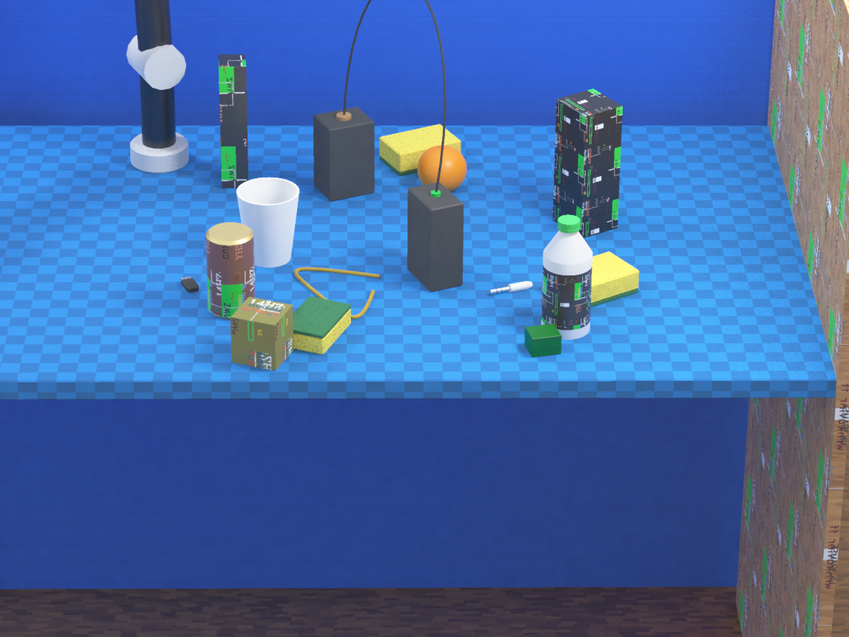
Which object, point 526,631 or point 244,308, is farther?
point 526,631

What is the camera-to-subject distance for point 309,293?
4.46 meters

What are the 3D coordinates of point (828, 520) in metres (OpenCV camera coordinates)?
(0.556, 0.278, 4.355)

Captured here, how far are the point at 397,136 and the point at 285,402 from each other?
0.63 meters

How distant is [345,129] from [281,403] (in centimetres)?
73.2

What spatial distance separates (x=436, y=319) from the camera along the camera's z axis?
4.40 meters

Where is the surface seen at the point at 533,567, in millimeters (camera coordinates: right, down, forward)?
(187, 426, 5424)

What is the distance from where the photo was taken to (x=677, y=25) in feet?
16.23

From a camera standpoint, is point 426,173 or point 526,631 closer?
point 426,173

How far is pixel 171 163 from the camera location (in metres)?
4.79

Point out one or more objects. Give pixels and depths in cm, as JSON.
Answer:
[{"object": "block", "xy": [543, 340], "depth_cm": 429.6}, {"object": "sponge", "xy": [412, 147], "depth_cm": 479.7}]

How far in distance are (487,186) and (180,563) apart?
3.366ft

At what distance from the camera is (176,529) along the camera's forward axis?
17.630 feet

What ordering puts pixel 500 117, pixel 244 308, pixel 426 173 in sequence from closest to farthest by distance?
pixel 244 308 < pixel 426 173 < pixel 500 117

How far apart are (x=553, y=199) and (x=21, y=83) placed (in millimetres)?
905

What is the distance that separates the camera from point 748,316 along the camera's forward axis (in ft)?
14.48

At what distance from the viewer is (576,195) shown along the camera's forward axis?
15.081 ft

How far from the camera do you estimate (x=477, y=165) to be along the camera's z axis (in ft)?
15.86
